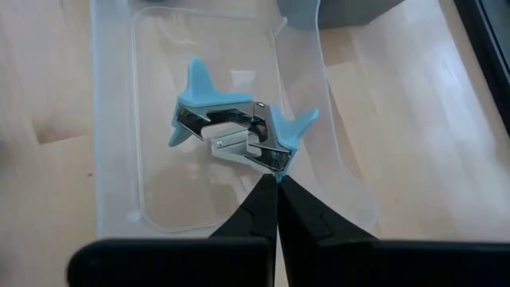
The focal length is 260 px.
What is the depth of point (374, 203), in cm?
24.6
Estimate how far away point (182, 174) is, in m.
0.193
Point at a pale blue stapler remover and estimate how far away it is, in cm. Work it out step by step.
Position in the image: (259, 144)
Opposite edges: (178, 100), (296, 150)
Apparent span = √((296 - 178)² + (150 - 100)²) = 128 px
True span ≈ 5.6 cm
Distance from the camera = focal length · true span / apparent span = 260 · 5.6 / 128 = 11.4 cm
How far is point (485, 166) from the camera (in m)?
0.308
